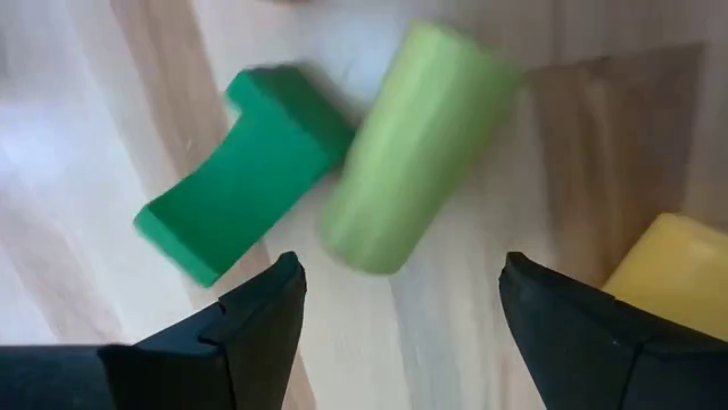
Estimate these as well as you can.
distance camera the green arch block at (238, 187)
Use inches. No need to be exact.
Its depth is about 4 inches.
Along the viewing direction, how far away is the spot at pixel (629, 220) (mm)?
I'd estimate 103 millimeters.
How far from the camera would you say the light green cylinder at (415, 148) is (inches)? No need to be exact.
That's 3 inches.
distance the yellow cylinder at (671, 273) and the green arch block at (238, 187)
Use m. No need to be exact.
Just about 0.11 meters.
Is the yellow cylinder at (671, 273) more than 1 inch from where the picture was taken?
Yes.
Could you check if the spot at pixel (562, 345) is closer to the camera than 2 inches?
No.
